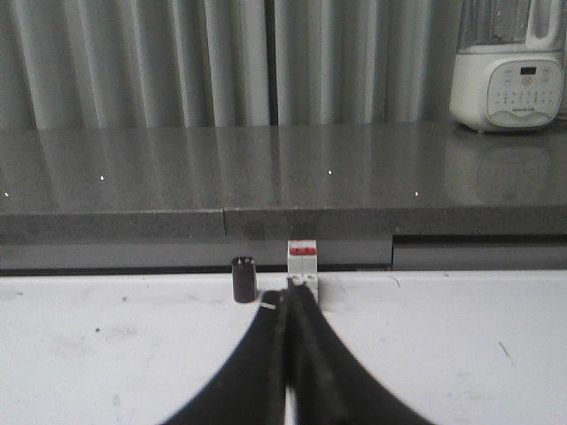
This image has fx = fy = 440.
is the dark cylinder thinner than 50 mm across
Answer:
yes
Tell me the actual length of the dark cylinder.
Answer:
57 mm
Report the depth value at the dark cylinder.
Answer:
530 mm
